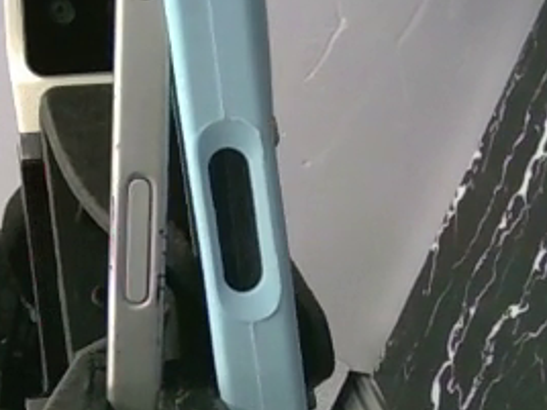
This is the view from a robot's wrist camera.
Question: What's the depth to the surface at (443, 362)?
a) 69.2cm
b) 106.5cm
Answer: a)

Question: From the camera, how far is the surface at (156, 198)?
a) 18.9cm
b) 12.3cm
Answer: b)

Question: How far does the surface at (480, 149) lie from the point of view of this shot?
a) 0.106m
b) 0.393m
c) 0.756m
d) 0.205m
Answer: c)

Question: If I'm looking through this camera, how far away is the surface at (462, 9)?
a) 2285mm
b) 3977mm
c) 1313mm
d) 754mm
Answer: d)

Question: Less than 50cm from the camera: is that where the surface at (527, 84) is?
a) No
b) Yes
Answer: a)

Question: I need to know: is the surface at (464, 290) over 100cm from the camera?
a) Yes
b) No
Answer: b)

